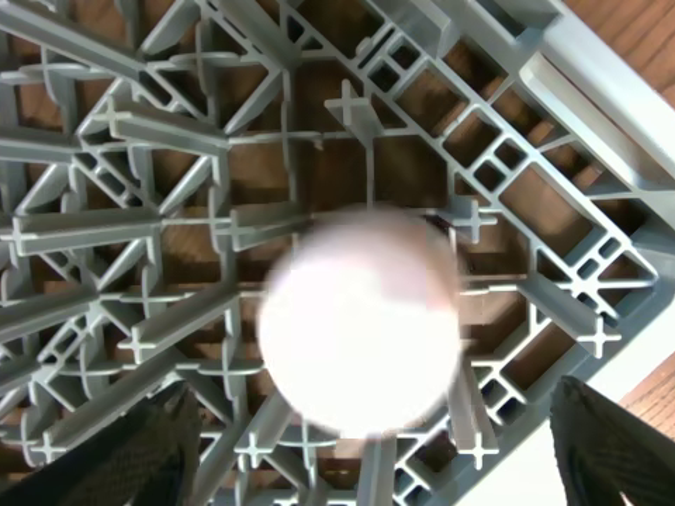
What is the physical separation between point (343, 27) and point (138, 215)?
0.133 meters

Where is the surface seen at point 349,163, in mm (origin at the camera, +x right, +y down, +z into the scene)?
(6, -44, 226)

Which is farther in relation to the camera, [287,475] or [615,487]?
[287,475]

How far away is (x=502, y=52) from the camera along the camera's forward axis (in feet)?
0.491

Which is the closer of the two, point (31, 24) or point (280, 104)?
point (31, 24)

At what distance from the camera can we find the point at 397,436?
0.229 metres

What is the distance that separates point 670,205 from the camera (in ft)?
0.467

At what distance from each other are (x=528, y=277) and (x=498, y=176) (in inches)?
2.00

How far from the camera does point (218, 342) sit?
0.822 ft

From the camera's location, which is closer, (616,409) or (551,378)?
(616,409)

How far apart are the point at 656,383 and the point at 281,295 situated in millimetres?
210

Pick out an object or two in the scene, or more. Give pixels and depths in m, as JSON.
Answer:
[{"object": "blurred pink cup", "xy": [359, 323], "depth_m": 0.126}]

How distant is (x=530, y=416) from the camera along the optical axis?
0.211 meters

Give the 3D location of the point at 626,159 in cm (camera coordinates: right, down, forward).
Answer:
(10.3, -3.3, 15.3)

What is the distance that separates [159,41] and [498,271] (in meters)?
0.198

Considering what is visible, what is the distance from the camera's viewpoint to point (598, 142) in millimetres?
154

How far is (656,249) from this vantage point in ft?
0.587

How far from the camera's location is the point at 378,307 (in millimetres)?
125
